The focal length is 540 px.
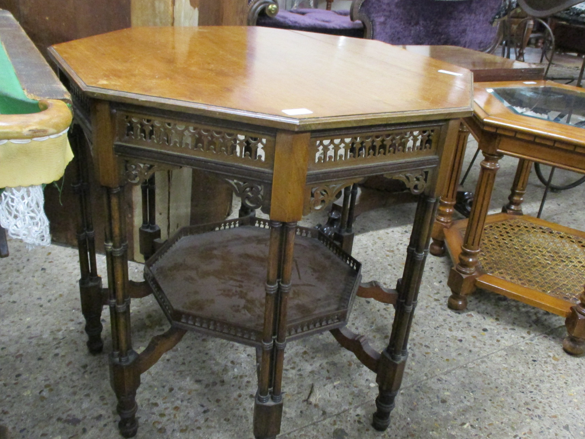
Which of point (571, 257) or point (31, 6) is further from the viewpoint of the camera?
point (571, 257)

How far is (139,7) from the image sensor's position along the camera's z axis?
6.03ft

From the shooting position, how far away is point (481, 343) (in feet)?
6.22

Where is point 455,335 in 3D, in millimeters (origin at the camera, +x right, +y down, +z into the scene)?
(577, 411, 1923)

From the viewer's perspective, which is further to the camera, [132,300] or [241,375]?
[132,300]

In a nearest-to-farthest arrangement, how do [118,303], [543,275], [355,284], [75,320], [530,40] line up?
1. [118,303]
2. [355,284]
3. [75,320]
4. [543,275]
5. [530,40]

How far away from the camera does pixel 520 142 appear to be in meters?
1.80

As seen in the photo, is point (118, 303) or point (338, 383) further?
point (338, 383)

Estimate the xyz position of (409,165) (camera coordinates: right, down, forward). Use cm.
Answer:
(24, -11, 112)

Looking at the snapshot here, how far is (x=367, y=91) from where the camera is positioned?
111cm

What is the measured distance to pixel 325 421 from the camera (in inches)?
58.8

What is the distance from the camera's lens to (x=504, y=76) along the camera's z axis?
2467mm

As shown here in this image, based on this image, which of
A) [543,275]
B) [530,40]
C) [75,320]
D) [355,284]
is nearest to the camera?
[355,284]

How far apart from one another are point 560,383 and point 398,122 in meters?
1.20

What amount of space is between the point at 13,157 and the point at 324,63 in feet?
2.74

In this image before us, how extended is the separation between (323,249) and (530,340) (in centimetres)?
87

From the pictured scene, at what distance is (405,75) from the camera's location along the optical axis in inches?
50.9

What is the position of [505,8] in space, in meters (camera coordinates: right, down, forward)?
(1.23, -1.22, 3.13)

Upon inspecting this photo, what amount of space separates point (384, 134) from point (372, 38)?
8.73 feet

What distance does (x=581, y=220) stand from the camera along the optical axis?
116 inches

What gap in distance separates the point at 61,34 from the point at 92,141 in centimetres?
95

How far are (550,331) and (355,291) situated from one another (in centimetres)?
98

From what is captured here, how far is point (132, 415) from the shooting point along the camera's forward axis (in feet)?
4.42
